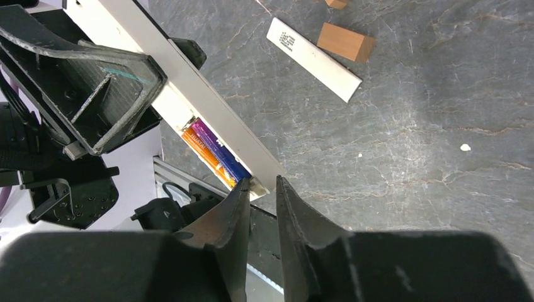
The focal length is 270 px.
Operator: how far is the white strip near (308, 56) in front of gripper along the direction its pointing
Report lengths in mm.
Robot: 215 mm
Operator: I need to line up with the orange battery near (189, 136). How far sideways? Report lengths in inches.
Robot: Left: 1.6 in
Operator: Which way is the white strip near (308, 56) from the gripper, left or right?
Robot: Right
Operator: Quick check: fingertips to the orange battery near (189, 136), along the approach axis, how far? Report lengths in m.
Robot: 0.022 m
